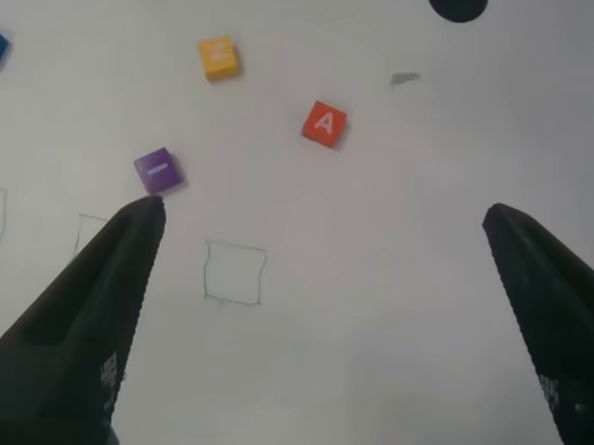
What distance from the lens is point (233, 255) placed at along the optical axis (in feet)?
1.22

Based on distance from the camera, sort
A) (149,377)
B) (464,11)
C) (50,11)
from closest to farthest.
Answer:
(149,377) < (50,11) < (464,11)

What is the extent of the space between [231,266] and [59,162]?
0.17 metres

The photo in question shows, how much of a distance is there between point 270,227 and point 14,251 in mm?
216

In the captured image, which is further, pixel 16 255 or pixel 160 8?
pixel 160 8

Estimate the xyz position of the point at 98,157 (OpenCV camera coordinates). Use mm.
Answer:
(-172, -56, 375)

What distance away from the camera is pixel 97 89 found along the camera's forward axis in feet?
1.26

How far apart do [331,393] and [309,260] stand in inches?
4.41

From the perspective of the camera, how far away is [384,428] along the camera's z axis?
35.7cm

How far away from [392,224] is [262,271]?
4.76 inches

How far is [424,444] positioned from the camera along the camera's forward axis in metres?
0.36

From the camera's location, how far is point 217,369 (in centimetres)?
35.6

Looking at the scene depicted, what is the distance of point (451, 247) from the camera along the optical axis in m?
0.39

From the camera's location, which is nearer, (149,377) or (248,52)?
(149,377)

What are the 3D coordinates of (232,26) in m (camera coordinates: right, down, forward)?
(-0.059, -0.180, 0.401)

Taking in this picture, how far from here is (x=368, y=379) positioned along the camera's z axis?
0.36 metres

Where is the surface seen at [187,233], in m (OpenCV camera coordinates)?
(-0.094, 0.010, 0.371)

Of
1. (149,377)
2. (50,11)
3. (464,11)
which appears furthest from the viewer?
(464,11)

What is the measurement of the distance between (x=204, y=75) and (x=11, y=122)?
17.3 cm

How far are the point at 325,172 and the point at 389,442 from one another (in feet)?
0.77

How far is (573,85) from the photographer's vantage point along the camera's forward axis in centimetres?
41.6

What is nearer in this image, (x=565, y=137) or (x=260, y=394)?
(x=260, y=394)

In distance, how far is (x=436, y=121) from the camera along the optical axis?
401 mm
